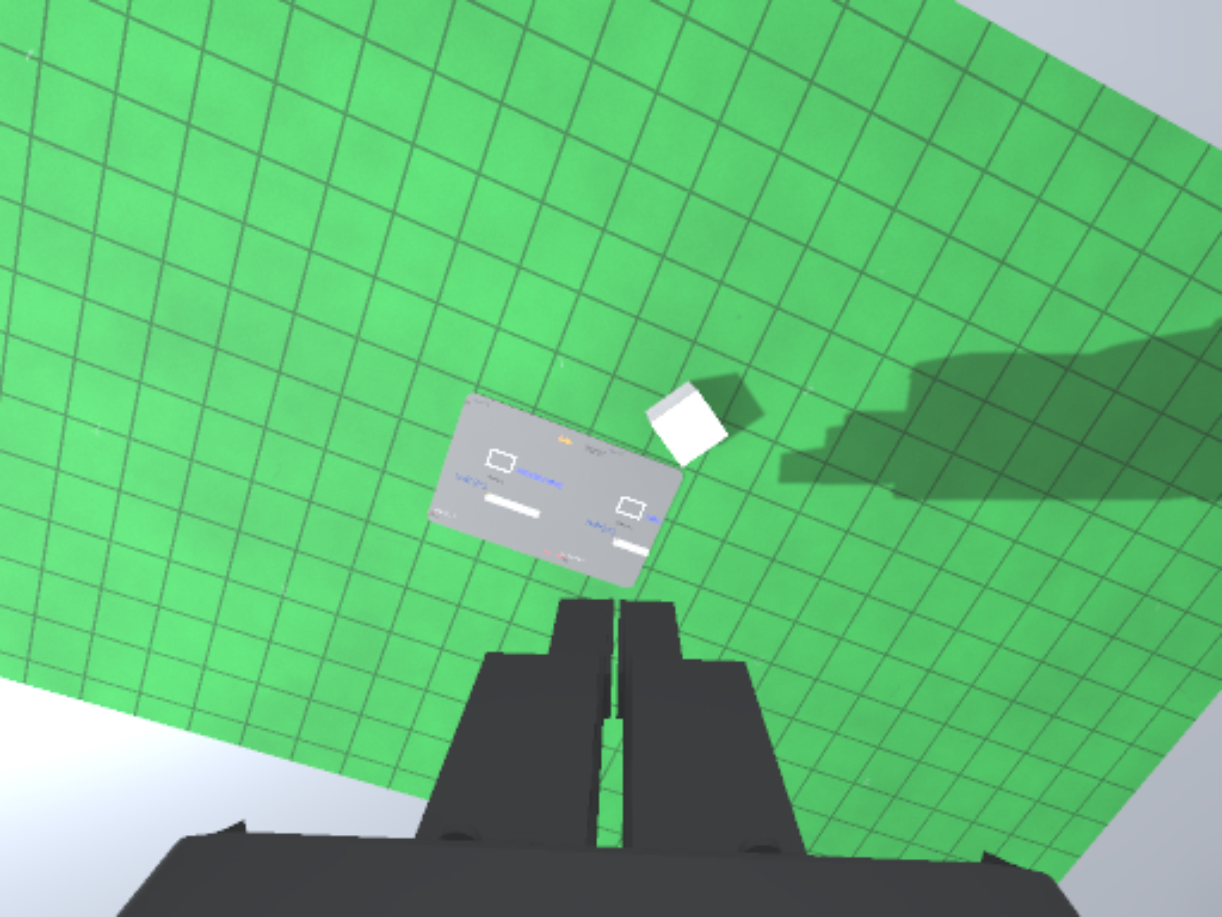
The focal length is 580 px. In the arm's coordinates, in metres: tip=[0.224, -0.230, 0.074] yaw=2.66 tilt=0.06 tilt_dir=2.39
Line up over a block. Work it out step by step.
Block: at (686, 423)
Where the gripper would land: (607, 497)
Offset right in the picture ≈ 0.026 m
Offset up in the picture ≈ 0.034 m
Picture right, in the arm's axes = (cos(yaw), sin(yaw)) = (cos(2.66), sin(2.66)) = (-0.886, 0.463)
Picture up, in the arm's axes = (-sin(yaw), cos(yaw)) = (-0.463, -0.886)
Move = offset right × picture right + offset up × picture up = 0.026 × (-0.886, 0.463) + 0.034 × (-0.463, -0.886) = (-0.039, -0.018) m
New position = tip + move = (0.224, -0.230) + (-0.039, -0.018) = (0.185, -0.248) m
Distance to move = √((-0.039)² + (-0.018)²) = 0.043 m
Lined up to begin with (within 0.02 m)? 0.043 ≥ 0.02, so no
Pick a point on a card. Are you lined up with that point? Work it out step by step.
Card: at (552, 493)
Where the gripper would land: (607, 497)
Offset right in the picture ≈ -0.021 m
Offset up in the picture ≈ 0.001 m
Picture right, in the arm's axes = (cos(yaw), sin(yaw)) = (cos(2.66), sin(2.66)) = (-0.886, 0.463)
Picture up, in the arm's axes = (-sin(yaw), cos(yaw)) = (-0.463, -0.886)
Move = offset right × picture right + offset up × picture up = -0.021 × (-0.886, 0.463) + 0.001 × (-0.463, -0.886) = (0.018, -0.011) m
New position = tip + move = (0.224, -0.230) + (0.018, -0.011) = (0.242, -0.241) m
Distance to move = √(0.018² + (-0.011)²) = 0.021 m
Lined up (within 0.02 m)? 0.021 ≥ 0.02, so no
